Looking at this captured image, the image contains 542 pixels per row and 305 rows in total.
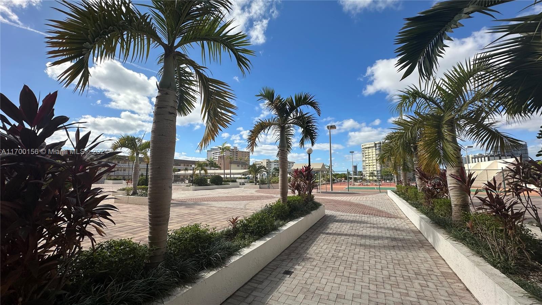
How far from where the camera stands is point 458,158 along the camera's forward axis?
5270mm

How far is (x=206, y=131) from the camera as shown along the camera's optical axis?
14.6 ft

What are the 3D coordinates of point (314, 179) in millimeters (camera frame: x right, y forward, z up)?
(1962, 9781, -1237)

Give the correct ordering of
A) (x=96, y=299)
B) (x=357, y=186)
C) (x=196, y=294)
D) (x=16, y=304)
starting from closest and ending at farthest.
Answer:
1. (x=16, y=304)
2. (x=96, y=299)
3. (x=196, y=294)
4. (x=357, y=186)

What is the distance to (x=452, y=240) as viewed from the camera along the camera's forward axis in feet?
14.7

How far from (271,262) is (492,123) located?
21.0ft

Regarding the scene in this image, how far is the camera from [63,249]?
1.79 metres

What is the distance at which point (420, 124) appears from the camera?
5.75 m

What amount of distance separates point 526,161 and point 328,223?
18.4ft

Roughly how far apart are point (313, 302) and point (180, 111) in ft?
13.5

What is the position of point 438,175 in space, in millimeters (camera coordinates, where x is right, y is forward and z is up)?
(6591, 8555, -908)

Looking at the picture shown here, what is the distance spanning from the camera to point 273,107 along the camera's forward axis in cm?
770

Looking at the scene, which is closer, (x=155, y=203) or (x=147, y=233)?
(x=155, y=203)

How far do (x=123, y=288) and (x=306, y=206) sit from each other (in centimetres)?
649

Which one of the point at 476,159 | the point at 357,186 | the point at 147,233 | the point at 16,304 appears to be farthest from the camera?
the point at 476,159

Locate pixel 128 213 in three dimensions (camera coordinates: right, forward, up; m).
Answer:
(-6.10, 9.31, -2.62)

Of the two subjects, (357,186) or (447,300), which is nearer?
(447,300)

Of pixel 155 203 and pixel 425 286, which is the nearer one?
pixel 155 203

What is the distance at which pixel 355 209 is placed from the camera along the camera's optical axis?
11.2 meters

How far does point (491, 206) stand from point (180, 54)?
19.0ft

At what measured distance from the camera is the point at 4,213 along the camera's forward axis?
144 centimetres

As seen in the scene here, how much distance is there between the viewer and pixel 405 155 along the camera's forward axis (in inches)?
329

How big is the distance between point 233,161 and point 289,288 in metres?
68.0
